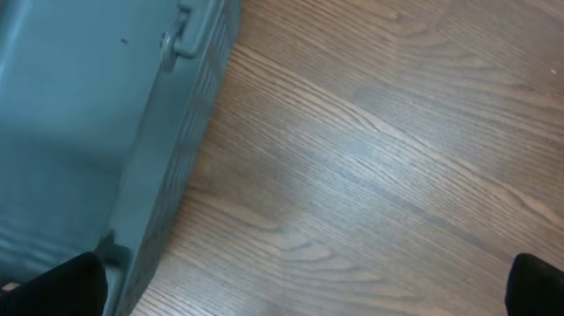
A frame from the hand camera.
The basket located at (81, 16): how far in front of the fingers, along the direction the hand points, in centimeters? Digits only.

35.8

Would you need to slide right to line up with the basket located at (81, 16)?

No

